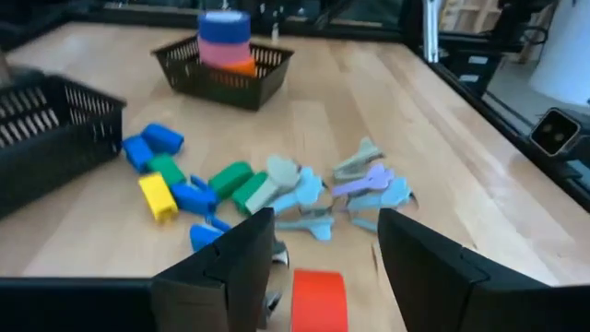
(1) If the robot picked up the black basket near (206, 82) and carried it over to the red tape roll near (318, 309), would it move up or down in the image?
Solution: down
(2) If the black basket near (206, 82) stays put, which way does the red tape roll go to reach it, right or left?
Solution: left
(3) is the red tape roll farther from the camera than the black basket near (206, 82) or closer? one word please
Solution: closer
